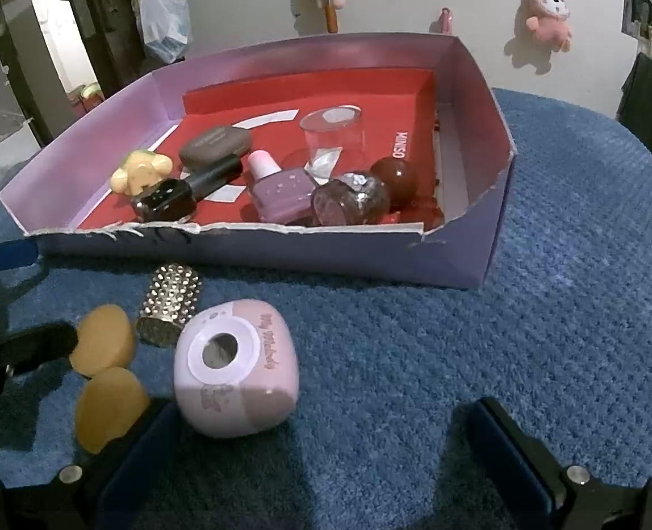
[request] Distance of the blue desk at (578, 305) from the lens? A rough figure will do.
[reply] It's roughly 5 inches from the lens.
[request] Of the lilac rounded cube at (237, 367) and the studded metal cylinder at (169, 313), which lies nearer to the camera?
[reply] The lilac rounded cube sits closer.
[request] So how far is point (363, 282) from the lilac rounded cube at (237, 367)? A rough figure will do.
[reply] Roughly 3 inches.
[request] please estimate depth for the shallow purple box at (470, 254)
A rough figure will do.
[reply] About 5 inches.
